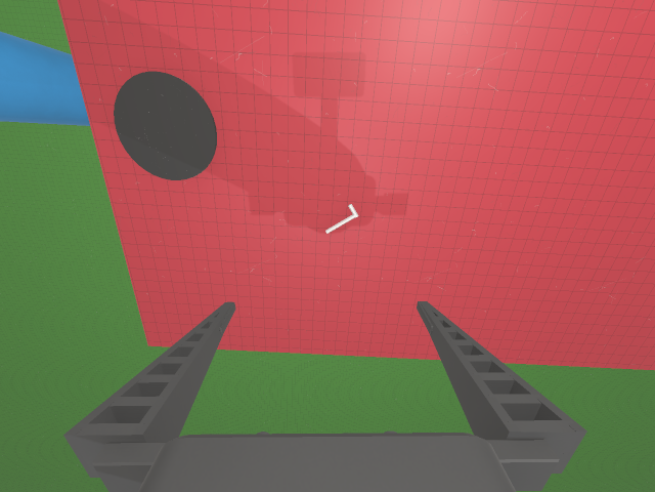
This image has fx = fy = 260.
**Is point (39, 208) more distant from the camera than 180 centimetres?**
no

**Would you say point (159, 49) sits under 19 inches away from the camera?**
yes

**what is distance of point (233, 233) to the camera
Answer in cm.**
approx. 30.2 centimetres

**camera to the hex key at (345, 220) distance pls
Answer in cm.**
approx. 29.2 centimetres

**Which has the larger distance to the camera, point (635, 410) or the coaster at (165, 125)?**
point (635, 410)

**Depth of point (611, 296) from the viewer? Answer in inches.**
approx. 13.0 inches

